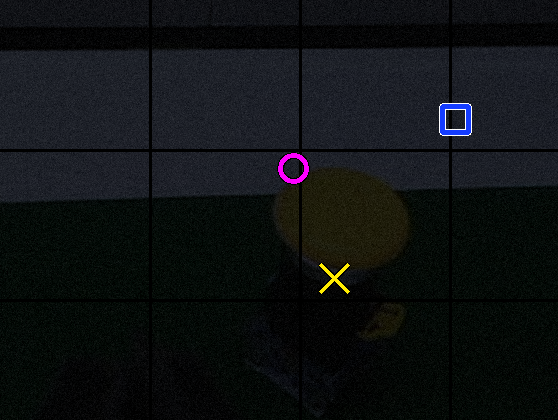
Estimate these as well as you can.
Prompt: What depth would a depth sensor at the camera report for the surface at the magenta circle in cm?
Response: Roughly 52.1 centimetres

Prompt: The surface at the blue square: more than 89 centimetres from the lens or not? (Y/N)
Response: N

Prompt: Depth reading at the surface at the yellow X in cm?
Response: Roughly 30.3 centimetres

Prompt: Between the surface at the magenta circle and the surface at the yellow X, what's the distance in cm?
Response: Roughly 22.3 centimetres

